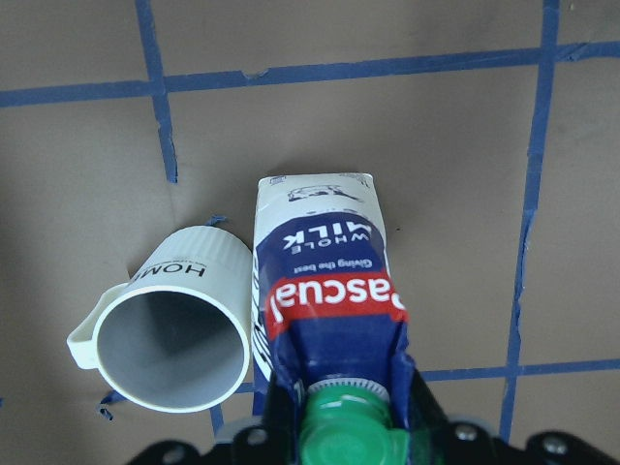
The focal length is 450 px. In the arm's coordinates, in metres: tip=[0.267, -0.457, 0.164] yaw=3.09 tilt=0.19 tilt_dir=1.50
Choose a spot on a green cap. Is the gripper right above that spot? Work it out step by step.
Green cap: pixel (347, 430)
Spot straight below the gripper: (345, 394)
Error right in the picture ≈ 0.000 m
Error up in the picture ≈ 0.007 m (measured in the arm's xy plane; from this camera angle, the point appears below the landing spot)
Picture right, in the arm's axes = (cos(yaw), sin(yaw)) = (cos(3.09), sin(3.09)) = (-0.999, 0.052)
Picture up, in the arm's axes = (-sin(yaw), cos(yaw)) = (-0.052, -0.999)
Move = error right × picture right + error up × picture up = 0.000 × (-0.999, 0.052) + 0.007 × (-0.052, -0.999) = (0.000, -0.007) m
Goal = tip + move = (0.267, -0.457) + (0.000, -0.007) = (0.267, -0.464) m
Length of the move = √(0.000² + (-0.007)²) = 0.007 m
Lined up (within 0.02 m)? 0.007 < 0.02, so yes
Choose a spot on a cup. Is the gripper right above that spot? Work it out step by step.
Cup: pixel (165, 334)
Spot straight below the gripper: (345, 394)
Error right in the picture ≈ -0.112 m
Error up in the picture ≈ -0.051 m (measured in the arm's xy plane; from this camera angle, the point appears above the landing spot)
Picture right, in the arm's axes = (cos(yaw), sin(yaw)) = (cos(3.09), sin(3.09)) = (-0.999, 0.052)
Picture up, in the arm's axes = (-sin(yaw), cos(yaw)) = (-0.052, -0.999)
Move = error right × picture right + error up × picture up = -0.112 × (-0.999, 0.052) + (-0.051) × (-0.052, -0.999) = (0.115, 0.045) m
Goal = tip + move = (0.267, -0.457) + (0.115, 0.045) = (0.382, -0.412) m
Length of the move = √(0.115² + 0.045²) = 0.123 m
Lined up (within 0.02 m)? 0.123 ≥ 0.02, so no
